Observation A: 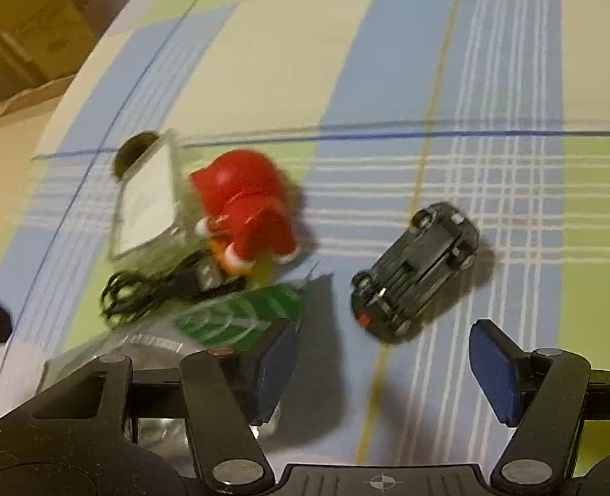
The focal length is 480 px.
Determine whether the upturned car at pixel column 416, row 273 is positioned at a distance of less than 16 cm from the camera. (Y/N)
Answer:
N
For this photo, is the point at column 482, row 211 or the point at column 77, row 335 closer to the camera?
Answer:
point at column 482, row 211
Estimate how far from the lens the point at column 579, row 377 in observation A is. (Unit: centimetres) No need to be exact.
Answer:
8
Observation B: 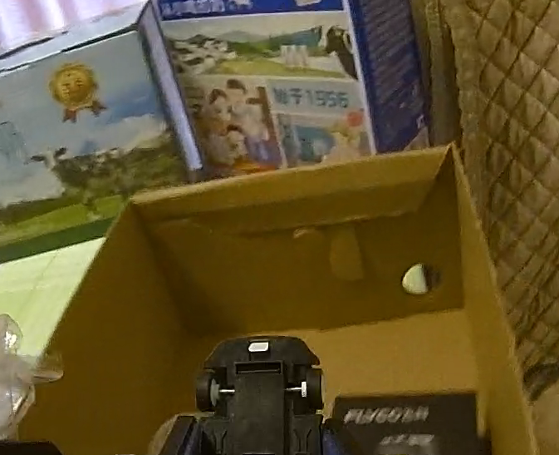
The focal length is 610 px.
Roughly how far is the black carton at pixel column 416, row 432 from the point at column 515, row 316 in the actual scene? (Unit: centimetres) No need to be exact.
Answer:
43
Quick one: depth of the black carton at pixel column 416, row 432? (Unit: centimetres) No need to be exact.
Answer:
30
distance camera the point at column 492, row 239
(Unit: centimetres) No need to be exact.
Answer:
64
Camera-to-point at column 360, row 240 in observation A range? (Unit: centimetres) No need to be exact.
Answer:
25
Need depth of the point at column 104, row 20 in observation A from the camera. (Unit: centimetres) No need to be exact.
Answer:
106
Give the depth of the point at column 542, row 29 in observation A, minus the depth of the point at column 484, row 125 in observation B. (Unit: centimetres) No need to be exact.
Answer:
-33
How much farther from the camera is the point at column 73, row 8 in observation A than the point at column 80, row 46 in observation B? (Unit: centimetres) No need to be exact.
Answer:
45
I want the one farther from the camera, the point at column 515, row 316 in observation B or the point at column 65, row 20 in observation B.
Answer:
point at column 65, row 20 in observation B
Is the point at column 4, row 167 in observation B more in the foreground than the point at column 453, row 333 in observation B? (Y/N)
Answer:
N
